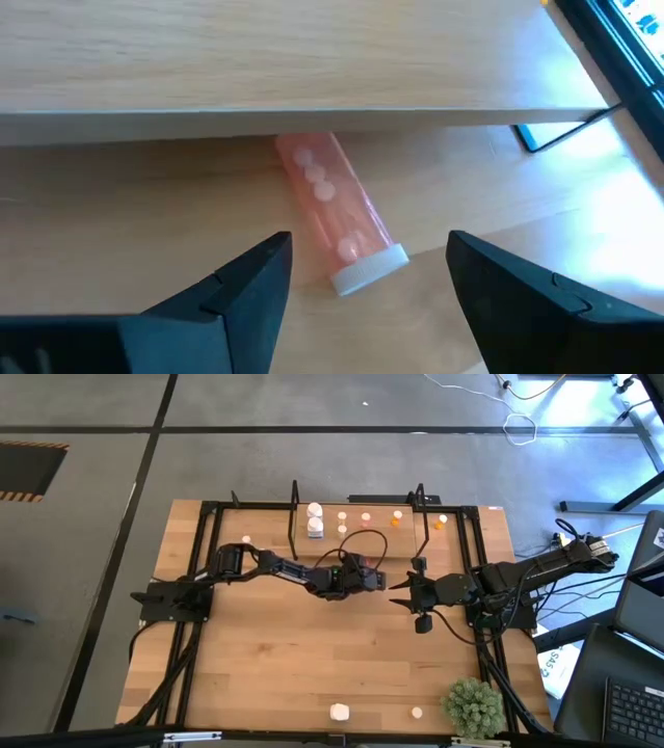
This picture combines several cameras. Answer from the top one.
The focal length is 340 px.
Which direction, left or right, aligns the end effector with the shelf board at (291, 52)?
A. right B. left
B. left
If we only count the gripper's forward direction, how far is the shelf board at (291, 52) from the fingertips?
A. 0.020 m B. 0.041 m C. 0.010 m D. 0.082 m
A. 0.020 m
